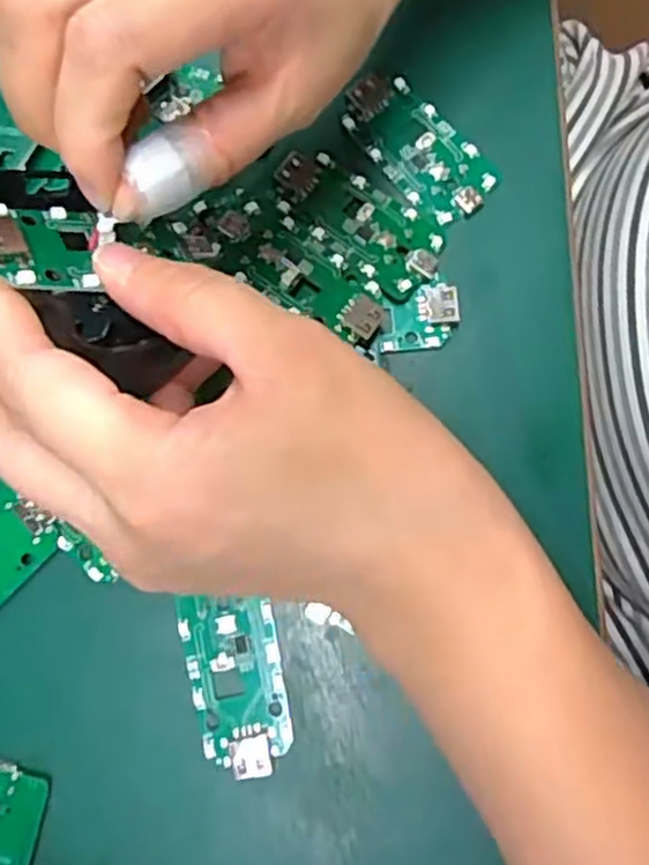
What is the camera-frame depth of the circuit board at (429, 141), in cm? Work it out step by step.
Edges: (354, 85), (479, 210)
Physical size across the view: about 6.5 cm
Apparent size = sqrt((479 - 354)^2 + (210 - 85)^2) = 177 px
Focal length: about 780 px
Distance from the camera = focal length * physical size / apparent size = 780 * 6.5 / 177 = 28.6 cm
